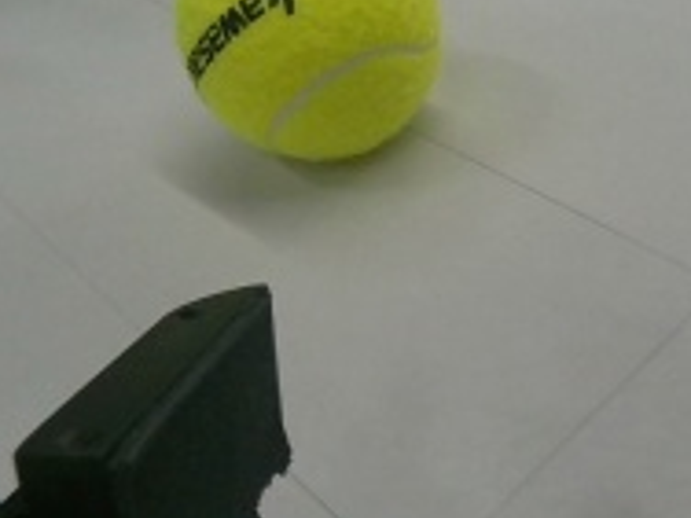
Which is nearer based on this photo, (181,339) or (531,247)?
(181,339)

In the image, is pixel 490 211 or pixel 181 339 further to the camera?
pixel 490 211

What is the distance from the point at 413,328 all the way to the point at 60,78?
7.06 inches

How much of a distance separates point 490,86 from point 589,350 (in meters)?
0.107

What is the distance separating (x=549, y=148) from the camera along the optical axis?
0.213 metres

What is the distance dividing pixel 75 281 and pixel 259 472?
5.30 inches

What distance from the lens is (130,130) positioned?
10.39 inches

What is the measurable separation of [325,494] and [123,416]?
0.280 feet

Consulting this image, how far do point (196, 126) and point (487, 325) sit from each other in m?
0.125

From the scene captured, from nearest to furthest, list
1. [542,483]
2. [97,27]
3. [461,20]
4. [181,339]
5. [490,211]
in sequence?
[181,339] → [542,483] → [490,211] → [461,20] → [97,27]

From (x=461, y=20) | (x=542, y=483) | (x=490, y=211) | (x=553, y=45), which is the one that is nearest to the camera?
(x=542, y=483)

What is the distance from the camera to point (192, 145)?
0.251m

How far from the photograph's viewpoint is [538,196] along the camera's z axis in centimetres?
20.0

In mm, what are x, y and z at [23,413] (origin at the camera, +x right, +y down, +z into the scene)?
(-66, 33, 185)

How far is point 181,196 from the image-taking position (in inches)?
9.15

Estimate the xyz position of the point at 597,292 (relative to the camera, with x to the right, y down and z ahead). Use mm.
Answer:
(56, 7, 172)

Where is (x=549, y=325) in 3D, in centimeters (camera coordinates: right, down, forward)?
(4.4, 1.4, 16.8)

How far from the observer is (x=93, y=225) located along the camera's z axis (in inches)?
9.10

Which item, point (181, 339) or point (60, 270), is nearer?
point (181, 339)

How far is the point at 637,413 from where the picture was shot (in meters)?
0.147

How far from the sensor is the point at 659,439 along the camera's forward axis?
0.142 m

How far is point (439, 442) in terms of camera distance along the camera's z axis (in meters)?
0.153

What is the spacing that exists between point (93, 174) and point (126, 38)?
0.269ft
